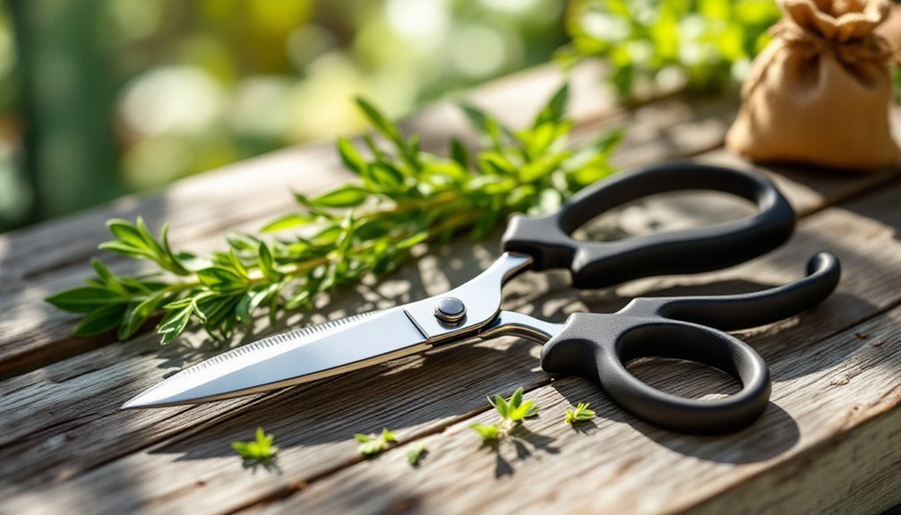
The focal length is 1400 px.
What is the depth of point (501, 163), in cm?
42.3
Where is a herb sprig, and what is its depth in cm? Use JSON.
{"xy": [344, 225], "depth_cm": 39.6}
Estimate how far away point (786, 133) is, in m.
0.444
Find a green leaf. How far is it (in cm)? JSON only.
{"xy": [84, 299], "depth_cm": 38.6}
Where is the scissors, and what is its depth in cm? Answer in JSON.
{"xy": [582, 330], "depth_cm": 35.5}
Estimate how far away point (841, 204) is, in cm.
44.0
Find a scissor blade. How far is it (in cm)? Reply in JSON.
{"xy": [290, 359], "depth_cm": 34.7}
